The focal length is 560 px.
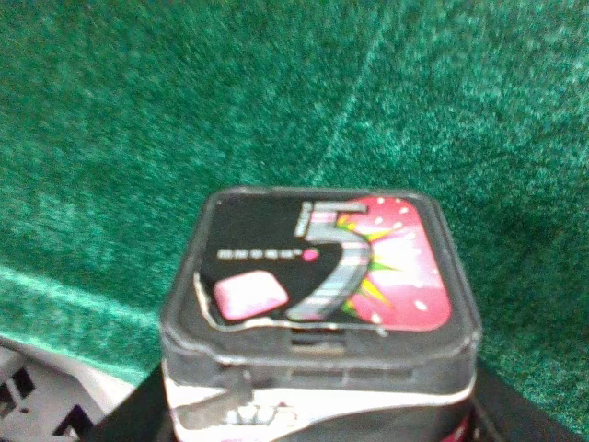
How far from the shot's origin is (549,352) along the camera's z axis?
0.274 m

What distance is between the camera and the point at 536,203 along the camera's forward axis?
242 mm

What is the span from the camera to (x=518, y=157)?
0.766 ft

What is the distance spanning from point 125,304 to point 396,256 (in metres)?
0.231

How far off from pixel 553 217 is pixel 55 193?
0.731 feet

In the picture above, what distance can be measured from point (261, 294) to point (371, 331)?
0.051 ft

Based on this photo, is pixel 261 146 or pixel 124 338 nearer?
pixel 261 146

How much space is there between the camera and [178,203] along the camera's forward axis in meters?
0.257

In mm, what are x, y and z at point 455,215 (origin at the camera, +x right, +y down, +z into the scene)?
(69, -2, 246)

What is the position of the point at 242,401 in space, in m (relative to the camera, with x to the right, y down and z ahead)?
(-0.007, 0.023, 0.072)

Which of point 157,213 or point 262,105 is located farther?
point 157,213

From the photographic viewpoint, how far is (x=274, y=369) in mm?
69

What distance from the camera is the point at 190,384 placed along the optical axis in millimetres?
72

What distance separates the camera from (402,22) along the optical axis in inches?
8.43

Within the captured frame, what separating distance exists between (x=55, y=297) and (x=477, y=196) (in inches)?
8.35

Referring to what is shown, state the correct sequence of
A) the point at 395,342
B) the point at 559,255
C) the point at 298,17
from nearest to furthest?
the point at 395,342, the point at 298,17, the point at 559,255

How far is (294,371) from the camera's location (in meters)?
0.069

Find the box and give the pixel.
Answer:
(321, 275)
